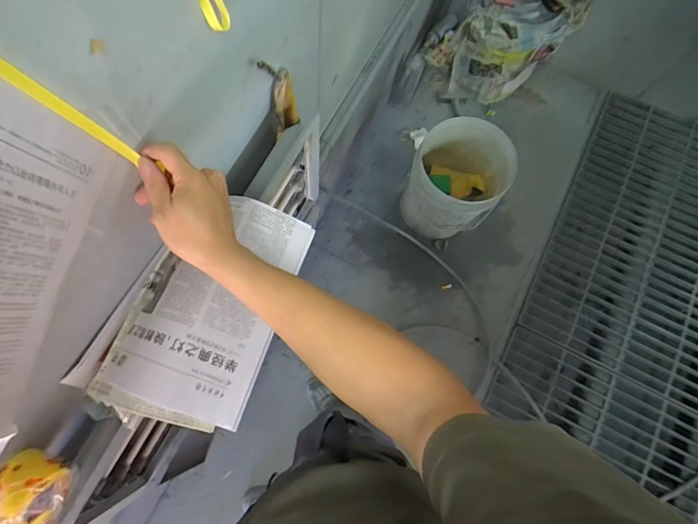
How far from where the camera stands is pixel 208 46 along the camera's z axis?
1.364 feet

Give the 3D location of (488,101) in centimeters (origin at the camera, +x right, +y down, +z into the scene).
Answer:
(52.5, -61.5, 160.4)

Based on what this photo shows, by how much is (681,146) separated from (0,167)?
194.4 centimetres

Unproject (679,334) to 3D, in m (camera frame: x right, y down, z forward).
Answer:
(1.258, 0.278, 1.690)

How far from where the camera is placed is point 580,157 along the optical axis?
1.619 m

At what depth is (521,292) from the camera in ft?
4.940

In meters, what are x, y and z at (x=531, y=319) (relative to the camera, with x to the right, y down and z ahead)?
(0.768, 0.244, 1.812)

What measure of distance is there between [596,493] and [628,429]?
66.27 inches

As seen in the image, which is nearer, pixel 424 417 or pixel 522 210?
pixel 424 417

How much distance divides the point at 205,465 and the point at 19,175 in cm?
126.0

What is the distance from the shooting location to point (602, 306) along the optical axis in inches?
67.63

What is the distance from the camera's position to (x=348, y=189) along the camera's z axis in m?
1.544

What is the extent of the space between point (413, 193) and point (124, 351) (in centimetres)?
102.3

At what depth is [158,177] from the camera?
1.244 feet

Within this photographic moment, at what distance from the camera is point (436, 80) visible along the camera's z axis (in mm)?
1659

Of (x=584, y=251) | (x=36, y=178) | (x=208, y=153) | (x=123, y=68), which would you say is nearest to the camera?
(x=36, y=178)

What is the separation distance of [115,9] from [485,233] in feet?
4.435

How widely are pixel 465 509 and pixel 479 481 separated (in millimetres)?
20

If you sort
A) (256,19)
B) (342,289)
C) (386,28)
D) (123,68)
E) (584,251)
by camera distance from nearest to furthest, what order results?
(123,68), (256,19), (386,28), (342,289), (584,251)

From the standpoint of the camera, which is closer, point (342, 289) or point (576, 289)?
point (342, 289)

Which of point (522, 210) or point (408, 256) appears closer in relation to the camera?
point (408, 256)

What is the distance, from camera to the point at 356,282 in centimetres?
151.3

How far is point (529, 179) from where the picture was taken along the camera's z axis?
166.4 centimetres
